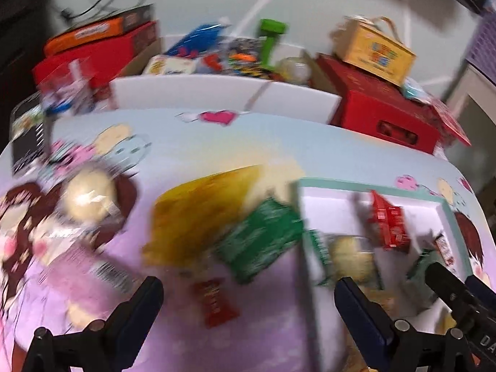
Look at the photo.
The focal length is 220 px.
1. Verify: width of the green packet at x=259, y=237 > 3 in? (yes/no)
No.
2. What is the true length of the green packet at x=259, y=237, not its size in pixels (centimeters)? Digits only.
7.5
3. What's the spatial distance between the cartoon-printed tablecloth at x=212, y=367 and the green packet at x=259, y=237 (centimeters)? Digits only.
11.9
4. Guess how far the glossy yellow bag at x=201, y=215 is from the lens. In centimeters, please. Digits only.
15.3
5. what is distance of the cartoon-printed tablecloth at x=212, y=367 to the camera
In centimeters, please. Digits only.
15.3
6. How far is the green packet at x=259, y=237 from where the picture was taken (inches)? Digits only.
7.3
